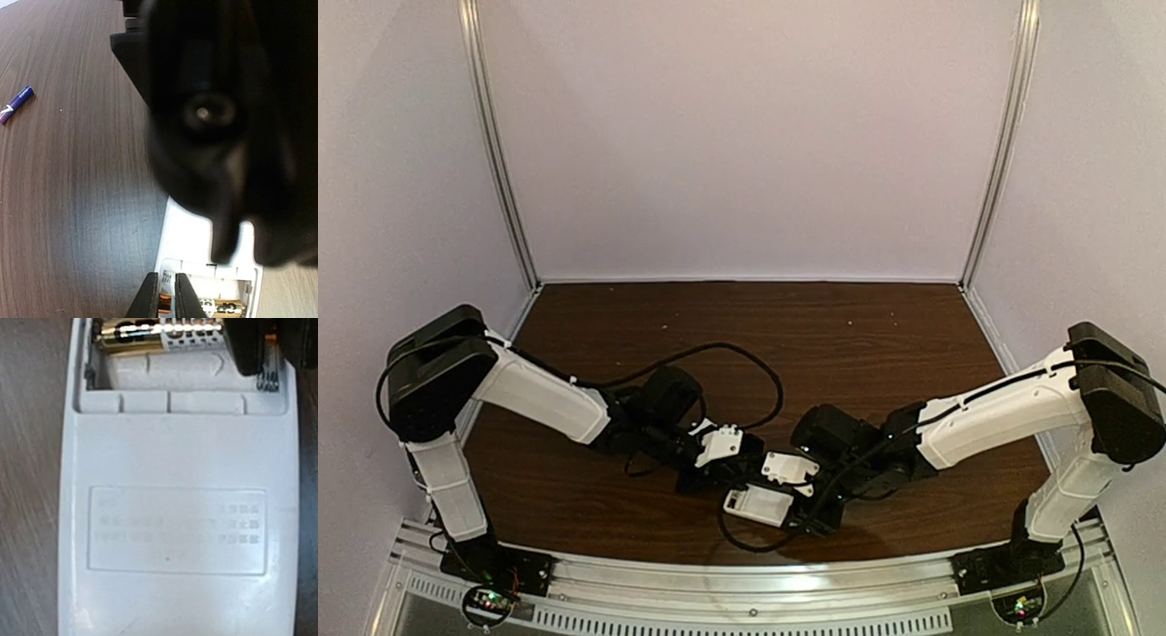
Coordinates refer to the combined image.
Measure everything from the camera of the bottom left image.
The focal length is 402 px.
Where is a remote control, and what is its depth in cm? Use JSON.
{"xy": [176, 548], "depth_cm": 8.4}
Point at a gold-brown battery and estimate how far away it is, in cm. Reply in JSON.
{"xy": [159, 335], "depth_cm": 9.1}
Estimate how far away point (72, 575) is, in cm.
8.5
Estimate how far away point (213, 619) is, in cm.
8.2
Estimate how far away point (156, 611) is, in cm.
8.3
